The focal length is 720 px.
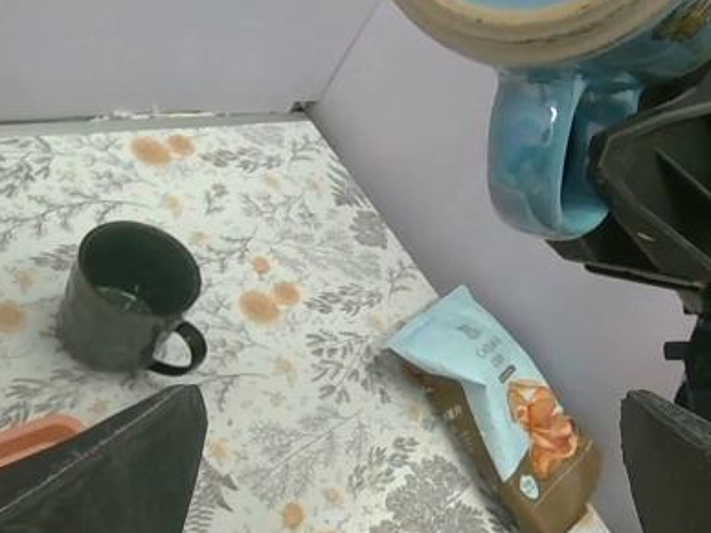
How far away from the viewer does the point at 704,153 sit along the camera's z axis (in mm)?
250

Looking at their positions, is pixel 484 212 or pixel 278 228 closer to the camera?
pixel 278 228

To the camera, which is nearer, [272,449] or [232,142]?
[272,449]

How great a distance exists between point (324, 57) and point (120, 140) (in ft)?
0.973

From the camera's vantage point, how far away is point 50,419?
49.6 cm

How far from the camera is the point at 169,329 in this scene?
556 mm

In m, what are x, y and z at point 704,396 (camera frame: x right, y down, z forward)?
(0.170, 0.063, 0.333)

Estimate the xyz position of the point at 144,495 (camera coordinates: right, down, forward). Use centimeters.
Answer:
(-3.5, 3.8, 11.9)

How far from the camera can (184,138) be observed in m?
0.805

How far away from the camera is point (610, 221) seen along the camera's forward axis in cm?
24.9

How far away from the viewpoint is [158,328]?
0.547 m

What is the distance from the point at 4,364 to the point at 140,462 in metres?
0.480

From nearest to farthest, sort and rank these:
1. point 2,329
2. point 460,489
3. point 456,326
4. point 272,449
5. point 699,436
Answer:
point 699,436 → point 2,329 → point 272,449 → point 460,489 → point 456,326

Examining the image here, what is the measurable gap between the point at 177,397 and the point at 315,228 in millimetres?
691

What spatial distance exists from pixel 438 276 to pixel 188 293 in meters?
0.415

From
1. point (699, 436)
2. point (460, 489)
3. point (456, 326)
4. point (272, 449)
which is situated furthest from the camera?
point (456, 326)

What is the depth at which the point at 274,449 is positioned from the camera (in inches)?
24.19

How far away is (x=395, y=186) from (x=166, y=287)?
408mm

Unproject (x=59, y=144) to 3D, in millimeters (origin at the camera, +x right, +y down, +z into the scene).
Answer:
(-275, -113, 707)

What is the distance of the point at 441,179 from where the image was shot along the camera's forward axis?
88.2cm

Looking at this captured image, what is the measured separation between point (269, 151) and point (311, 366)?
29.3 centimetres

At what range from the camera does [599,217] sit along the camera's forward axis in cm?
21.9

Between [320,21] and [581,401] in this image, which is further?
[320,21]
